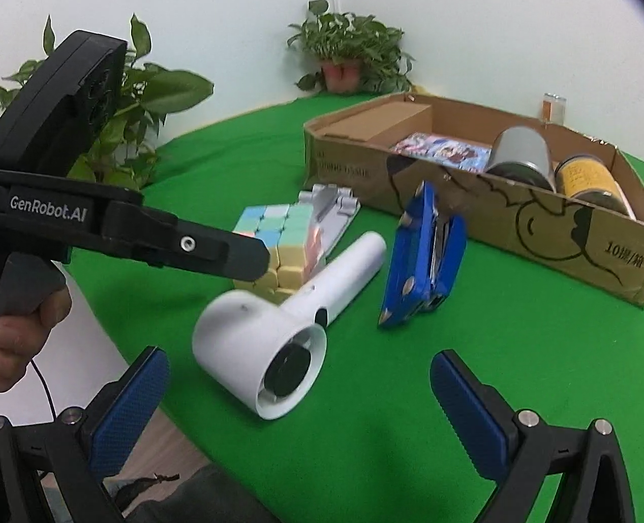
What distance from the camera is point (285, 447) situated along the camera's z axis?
0.15 metres

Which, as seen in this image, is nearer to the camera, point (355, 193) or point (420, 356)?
point (420, 356)

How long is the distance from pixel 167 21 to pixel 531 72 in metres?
1.15

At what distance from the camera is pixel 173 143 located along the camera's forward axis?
2.340 ft

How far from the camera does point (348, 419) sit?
164 mm

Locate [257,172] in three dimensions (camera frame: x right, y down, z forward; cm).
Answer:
(-9.8, -13.6, 46.3)

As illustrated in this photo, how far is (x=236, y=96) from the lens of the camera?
0.89 meters

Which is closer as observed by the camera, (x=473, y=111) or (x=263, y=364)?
(x=263, y=364)

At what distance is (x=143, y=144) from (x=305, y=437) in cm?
60.7

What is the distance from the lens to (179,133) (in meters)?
0.79

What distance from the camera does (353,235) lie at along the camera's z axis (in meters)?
0.30

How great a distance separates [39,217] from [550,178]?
1.075 ft

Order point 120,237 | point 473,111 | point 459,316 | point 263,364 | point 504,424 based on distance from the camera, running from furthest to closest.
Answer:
point 473,111
point 459,316
point 263,364
point 120,237
point 504,424

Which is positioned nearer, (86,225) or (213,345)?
(86,225)

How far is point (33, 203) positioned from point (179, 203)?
0.36 meters

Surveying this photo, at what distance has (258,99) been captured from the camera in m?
0.96

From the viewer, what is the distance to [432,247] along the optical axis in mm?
212

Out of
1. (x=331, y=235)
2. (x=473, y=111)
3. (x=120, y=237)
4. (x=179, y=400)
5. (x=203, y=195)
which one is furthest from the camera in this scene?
(x=473, y=111)

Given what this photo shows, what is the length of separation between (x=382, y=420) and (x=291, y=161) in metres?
0.42

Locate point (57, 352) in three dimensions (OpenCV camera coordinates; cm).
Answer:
(-81.5, 29.0, 69.2)

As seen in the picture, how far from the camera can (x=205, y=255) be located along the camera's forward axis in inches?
4.37

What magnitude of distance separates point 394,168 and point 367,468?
253mm

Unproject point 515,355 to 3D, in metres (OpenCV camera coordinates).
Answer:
(0.135, 0.065, 0.182)
